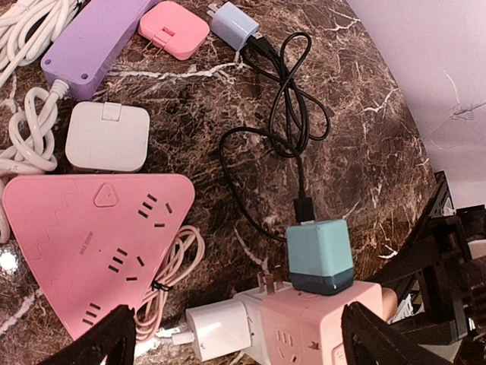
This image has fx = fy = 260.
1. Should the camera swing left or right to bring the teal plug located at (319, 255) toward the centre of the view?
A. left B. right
B. right
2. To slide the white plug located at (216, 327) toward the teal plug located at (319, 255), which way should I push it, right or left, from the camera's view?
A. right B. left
A. right
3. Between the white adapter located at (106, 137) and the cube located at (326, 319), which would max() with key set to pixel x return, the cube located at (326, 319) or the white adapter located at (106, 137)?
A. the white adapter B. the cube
B. the cube
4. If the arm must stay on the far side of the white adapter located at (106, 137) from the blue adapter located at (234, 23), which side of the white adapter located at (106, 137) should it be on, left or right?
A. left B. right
A. left
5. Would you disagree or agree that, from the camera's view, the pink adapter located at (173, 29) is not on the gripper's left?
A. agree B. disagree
B. disagree
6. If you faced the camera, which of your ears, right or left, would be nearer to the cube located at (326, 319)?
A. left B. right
A. left
